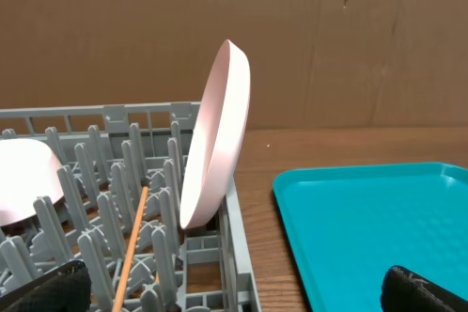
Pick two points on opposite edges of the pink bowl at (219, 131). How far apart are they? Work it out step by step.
True span: about 14.6 cm
Opposite edges: (196, 226), (238, 48)
Span in pixels = sqrt((238 - 196)^2 + (226 - 48)^2) = 183 px
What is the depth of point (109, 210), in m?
0.262
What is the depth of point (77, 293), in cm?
8.8
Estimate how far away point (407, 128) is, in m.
0.623
